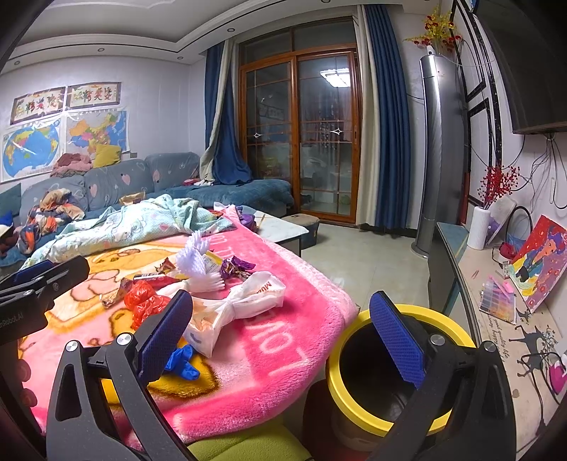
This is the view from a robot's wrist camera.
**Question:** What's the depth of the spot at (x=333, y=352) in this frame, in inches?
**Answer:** 11.3 in

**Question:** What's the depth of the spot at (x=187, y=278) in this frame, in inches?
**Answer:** 14.7 in

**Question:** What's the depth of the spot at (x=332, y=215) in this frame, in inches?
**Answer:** 99.0 in

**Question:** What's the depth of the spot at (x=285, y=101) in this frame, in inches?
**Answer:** 94.7 in

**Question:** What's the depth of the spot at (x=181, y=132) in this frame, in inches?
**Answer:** 120.8 in

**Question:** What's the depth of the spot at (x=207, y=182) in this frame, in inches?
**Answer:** 99.7 in

